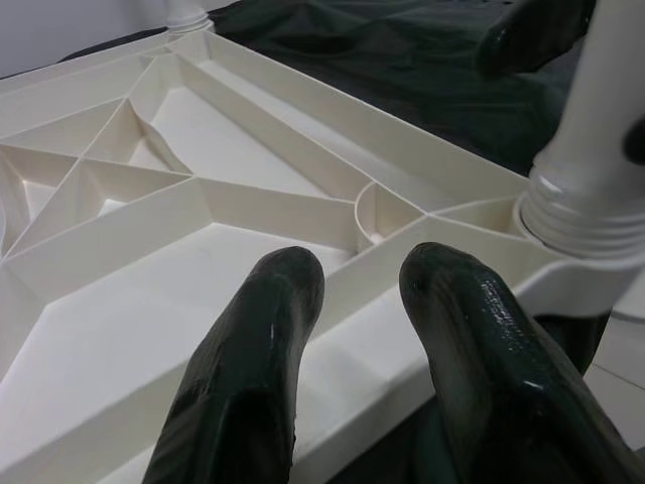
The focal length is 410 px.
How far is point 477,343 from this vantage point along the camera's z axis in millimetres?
64

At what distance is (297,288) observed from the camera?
80 mm

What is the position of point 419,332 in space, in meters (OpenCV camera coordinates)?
(0.020, 0.019, 0.086)

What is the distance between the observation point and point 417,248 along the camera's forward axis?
3.70 inches

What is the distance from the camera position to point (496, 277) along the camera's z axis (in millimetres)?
71

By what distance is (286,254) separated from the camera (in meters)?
0.091

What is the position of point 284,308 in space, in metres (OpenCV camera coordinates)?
(-0.007, 0.011, 0.071)

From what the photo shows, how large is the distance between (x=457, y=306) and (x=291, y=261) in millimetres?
35

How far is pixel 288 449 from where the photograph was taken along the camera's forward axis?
65mm

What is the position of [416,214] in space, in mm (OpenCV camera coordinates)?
(39, -12, 171)

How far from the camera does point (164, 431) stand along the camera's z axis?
0.203 ft

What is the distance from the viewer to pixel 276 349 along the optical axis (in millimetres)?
63

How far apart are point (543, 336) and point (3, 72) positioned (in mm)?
588

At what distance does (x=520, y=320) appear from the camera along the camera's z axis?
64 millimetres
